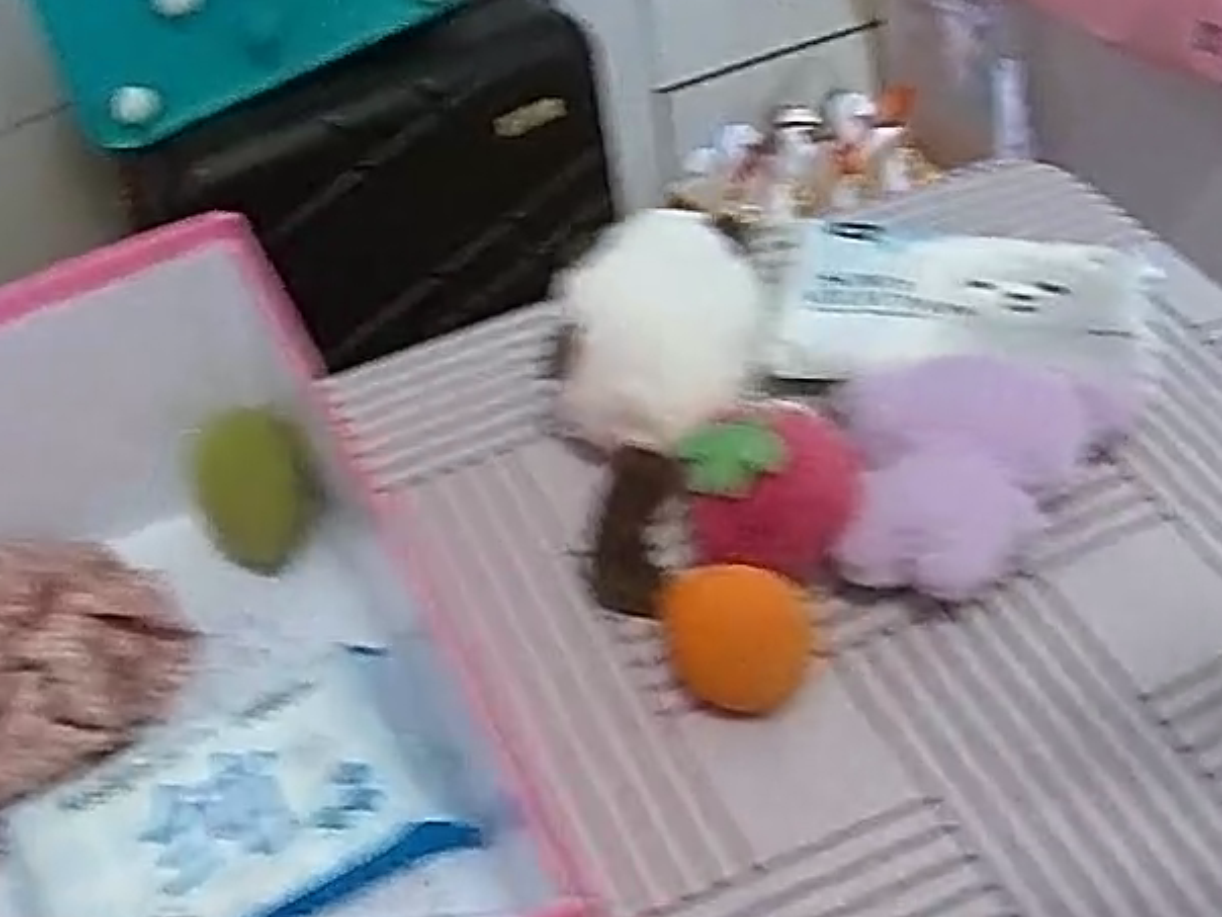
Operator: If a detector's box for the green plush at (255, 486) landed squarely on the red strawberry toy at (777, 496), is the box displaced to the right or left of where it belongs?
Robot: right
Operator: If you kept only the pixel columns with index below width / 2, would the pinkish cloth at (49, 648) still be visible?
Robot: yes
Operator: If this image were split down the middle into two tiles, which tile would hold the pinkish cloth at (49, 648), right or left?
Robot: left
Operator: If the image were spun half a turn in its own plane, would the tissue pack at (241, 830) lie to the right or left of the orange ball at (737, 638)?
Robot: right
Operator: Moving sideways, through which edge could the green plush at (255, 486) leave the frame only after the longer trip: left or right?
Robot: right
